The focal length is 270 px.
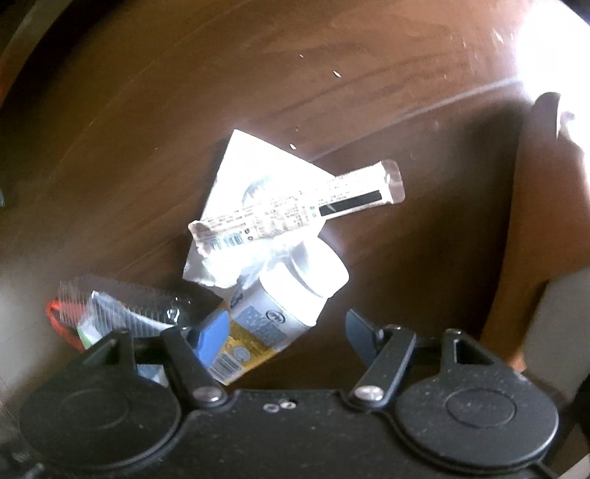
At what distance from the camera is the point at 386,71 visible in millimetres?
146

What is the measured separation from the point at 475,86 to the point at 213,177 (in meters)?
0.206

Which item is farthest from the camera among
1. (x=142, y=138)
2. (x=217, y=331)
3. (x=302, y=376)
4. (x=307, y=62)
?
(x=302, y=376)

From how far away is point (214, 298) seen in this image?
21.6 centimetres

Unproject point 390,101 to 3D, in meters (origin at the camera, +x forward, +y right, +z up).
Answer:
(0.153, 0.066, 0.099)

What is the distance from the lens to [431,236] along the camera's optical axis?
0.580 feet

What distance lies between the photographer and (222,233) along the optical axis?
189 mm

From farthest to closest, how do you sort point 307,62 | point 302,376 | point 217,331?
point 302,376 > point 307,62 > point 217,331

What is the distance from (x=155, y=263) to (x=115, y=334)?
5.79 inches

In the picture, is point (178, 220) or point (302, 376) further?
point (302, 376)

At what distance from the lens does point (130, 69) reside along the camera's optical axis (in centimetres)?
16.1

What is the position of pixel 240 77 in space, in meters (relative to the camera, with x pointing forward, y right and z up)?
(0.159, -0.035, 0.119)

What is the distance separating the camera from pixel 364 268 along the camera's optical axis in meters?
0.189

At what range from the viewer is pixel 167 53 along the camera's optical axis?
155mm

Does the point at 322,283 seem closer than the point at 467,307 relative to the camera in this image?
Yes

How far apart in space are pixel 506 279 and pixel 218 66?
256 millimetres

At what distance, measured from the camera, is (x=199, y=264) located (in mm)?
200

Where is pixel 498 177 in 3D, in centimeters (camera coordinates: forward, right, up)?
(15.5, 15.4, 5.5)

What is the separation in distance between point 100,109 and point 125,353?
22.4 centimetres

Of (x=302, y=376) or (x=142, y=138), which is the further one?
(x=302, y=376)

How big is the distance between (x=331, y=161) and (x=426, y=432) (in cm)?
16.1

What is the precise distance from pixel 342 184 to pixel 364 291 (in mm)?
81

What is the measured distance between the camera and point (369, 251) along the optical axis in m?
0.184
